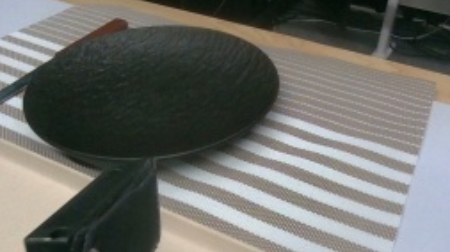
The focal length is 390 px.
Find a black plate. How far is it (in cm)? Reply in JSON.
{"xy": [155, 93], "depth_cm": 34.2}
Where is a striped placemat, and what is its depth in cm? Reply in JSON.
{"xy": [297, 189], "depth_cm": 27.5}
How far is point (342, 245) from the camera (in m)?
0.240
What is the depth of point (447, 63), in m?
1.710
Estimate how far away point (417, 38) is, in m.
1.843
